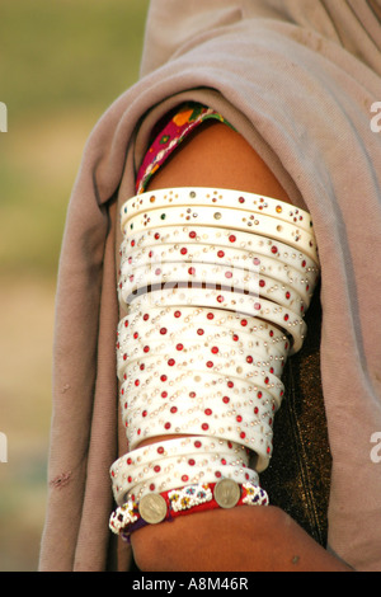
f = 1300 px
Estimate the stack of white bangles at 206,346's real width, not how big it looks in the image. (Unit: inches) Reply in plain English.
roughly 3.9 inches
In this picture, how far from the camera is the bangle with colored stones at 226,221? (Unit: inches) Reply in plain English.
I'd estimate 29.5 inches.
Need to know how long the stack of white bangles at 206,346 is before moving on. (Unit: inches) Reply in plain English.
Around 7.5 inches long.
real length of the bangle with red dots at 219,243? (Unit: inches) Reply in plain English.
4.4 inches or so.
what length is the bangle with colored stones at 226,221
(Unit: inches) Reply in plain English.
My estimate is 4.4 inches.
